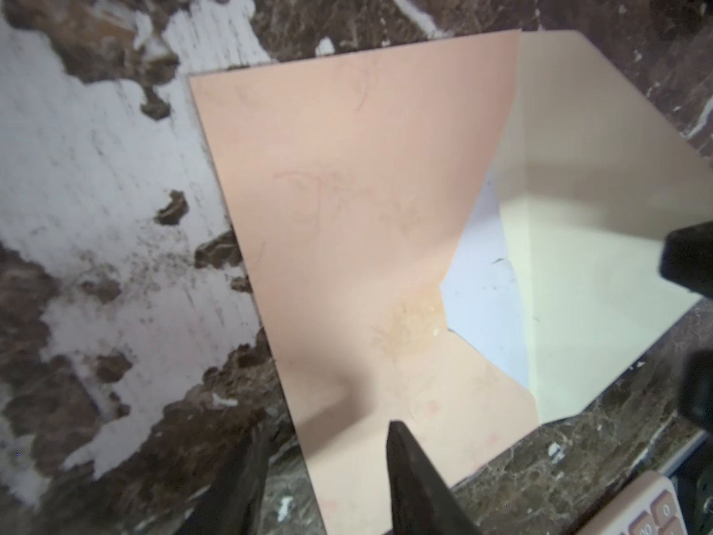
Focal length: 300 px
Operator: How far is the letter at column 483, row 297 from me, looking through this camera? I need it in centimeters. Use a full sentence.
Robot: Relative to the camera, the letter at column 483, row 297 sits at a depth of 12.5 centimeters.
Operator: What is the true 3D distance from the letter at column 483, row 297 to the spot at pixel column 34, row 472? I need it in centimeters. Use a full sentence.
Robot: As the crow flies, the letter at column 483, row 297 to the spot at pixel column 34, row 472 is 14.9 centimeters.
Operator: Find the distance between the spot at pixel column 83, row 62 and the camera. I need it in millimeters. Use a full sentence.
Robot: The spot at pixel column 83, row 62 is at a depth of 61 millimeters.
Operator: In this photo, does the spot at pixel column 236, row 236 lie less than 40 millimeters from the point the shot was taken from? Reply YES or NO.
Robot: NO
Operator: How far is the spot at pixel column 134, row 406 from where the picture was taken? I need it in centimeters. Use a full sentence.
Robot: The distance between the lens and the spot at pixel column 134, row 406 is 7.7 centimeters.
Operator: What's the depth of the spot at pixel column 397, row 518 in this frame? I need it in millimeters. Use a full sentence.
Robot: The spot at pixel column 397, row 518 lies at roughly 86 millimeters from the camera.
